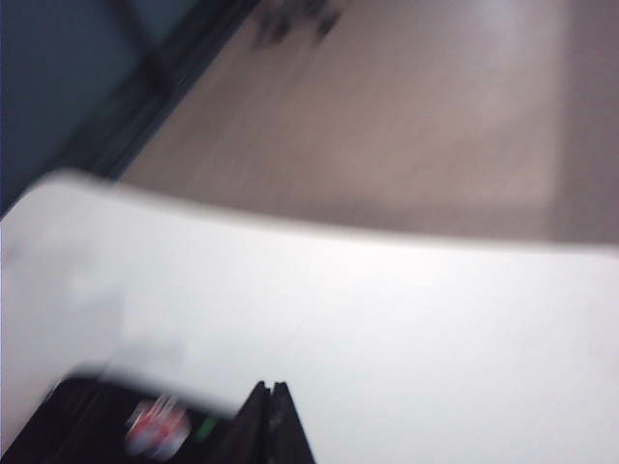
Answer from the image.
<question>Camera-to-point (569, 296) range in m? A rough figure will do.</question>
<answer>around 0.37 meters</answer>
<question>Which one is more in the foreground, the remote control at (117, 425) or point (232, 342)?</question>
<answer>the remote control at (117, 425)</answer>
<question>Looking at this photo, what's the depth of point (473, 210) in m? A rough figure will do.</question>
<answer>around 1.32 meters</answer>
<question>From where this photo was taken, how far away is point (48, 196) in m? A rough figure will do.</question>
<answer>around 0.57 meters</answer>
<question>does point (380, 205) exceed 2.6 meters in distance from the camera</question>
<answer>no</answer>
<question>Does point (491, 221) sit beyond the 0.6 meters mark from the camera?</question>
<answer>yes</answer>
<question>How far away from the viewer does point (508, 89) sit in m? A rough figure will do.</question>
<answer>around 1.61 meters</answer>
